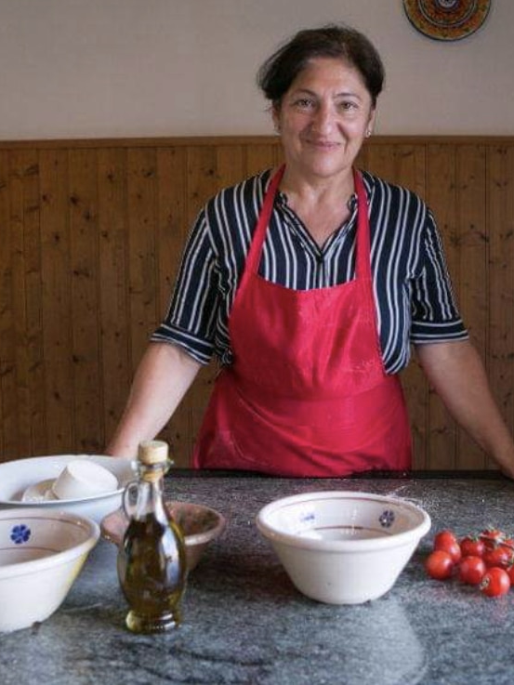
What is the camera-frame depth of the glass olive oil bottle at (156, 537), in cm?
85.3
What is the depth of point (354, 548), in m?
0.909
